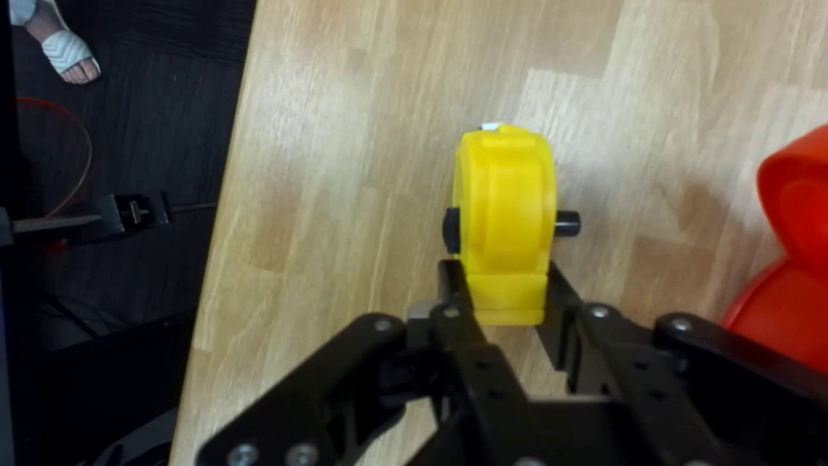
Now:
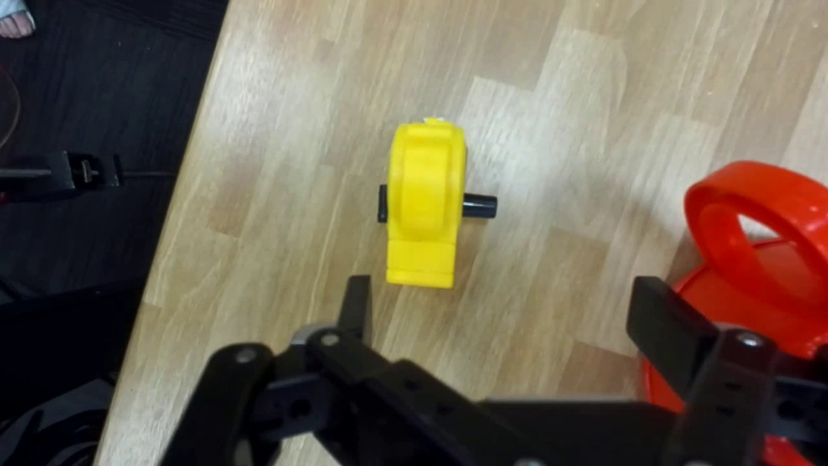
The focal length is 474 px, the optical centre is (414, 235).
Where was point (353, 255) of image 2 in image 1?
[406, 284]
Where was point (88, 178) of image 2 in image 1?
[137, 219]
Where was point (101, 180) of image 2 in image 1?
[151, 219]
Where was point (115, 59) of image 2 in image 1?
[172, 93]
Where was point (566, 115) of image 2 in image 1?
[645, 101]
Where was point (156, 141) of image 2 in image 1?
[215, 167]
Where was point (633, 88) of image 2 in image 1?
[729, 59]
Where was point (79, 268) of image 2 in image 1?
[156, 295]
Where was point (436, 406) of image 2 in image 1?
on the gripper
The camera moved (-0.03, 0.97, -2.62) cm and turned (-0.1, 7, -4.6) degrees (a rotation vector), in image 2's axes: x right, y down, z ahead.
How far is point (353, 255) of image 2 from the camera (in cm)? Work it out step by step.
Match in image 1: (406, 284)
Lens distortion: small
Without the rotation = (406, 284) rotated by (0.1, -7, 4.6) degrees = (344, 281)
Shift in y = 281 - 255 = 26 px
Pixels from centre = 281 - 235 = 46 px
Depth = (focal length * move down - pixels from centre * move ahead) / shift = (474 * 0.97 - 46 * (-2.62)) / 26 = (459.78 - (-120.52)) / 26 = 580.3 / 26 = 22.3 cm
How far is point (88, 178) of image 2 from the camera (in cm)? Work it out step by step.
Match in image 1: (137, 219)
Lens distortion: small
Without the rotation = (137, 219) rotated by (0.1, -7, 4.6) degrees = (55, 190)
Shift in x = 55 - 88 = -33 px
Pixels from centre = 55 - 414 = -359 px
Depth = (focal length * move right - pixels from centre * move ahead) / shift = (474 * (-0.03) - (-359) * (-2.62)) / (-33) = (-14.22 - 940.58) / (-33) = -954.8 / (-33) = 28.9 cm
